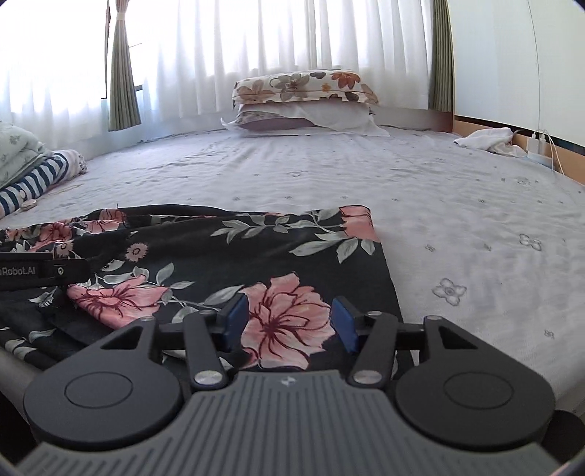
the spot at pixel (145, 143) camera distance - 164.8 cm
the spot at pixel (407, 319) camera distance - 17.6 cm
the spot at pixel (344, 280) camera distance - 21.2 cm
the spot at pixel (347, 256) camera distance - 23.1 cm
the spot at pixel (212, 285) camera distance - 22.1 cm
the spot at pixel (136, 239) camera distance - 26.9 cm
